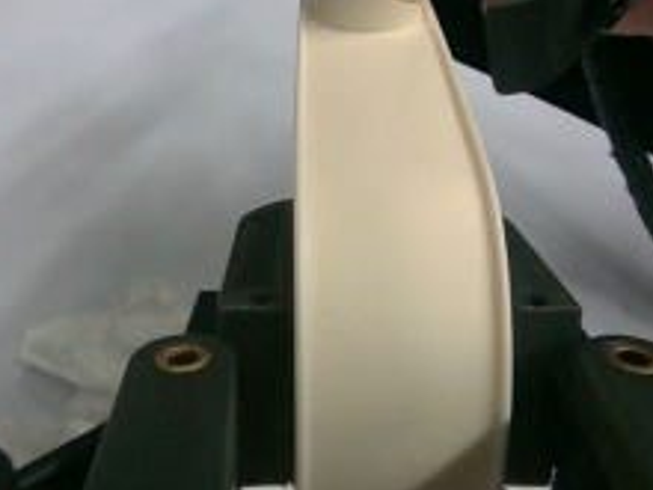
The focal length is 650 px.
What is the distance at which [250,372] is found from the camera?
0.08 metres

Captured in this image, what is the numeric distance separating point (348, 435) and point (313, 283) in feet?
0.06

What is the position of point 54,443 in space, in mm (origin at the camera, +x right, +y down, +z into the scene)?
(-92, 67, 216)

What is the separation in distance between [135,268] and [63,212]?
4.4 cm

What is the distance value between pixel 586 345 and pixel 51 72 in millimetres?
340

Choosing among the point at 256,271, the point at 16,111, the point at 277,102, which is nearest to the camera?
the point at 256,271

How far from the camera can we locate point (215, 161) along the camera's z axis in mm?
338

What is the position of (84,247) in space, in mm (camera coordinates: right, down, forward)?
(-104, 1, 275)

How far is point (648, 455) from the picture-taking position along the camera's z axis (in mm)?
59

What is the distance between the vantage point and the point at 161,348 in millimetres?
75

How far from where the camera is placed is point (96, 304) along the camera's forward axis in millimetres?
258

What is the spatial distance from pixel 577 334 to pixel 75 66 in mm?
340

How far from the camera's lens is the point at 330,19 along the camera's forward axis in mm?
103

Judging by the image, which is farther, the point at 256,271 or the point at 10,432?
the point at 10,432

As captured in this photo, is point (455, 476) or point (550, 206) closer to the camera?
point (455, 476)

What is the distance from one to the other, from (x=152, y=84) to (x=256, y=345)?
317 mm

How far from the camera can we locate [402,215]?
8.0 centimetres

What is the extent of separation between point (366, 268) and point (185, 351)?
0.92 inches

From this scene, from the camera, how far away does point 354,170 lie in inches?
3.28

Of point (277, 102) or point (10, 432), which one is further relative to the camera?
point (277, 102)

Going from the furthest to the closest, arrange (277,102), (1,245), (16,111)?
(277,102) > (16,111) > (1,245)

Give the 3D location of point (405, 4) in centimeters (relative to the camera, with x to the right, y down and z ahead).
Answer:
(1.2, -3.8, 10.2)

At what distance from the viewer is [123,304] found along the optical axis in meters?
0.26
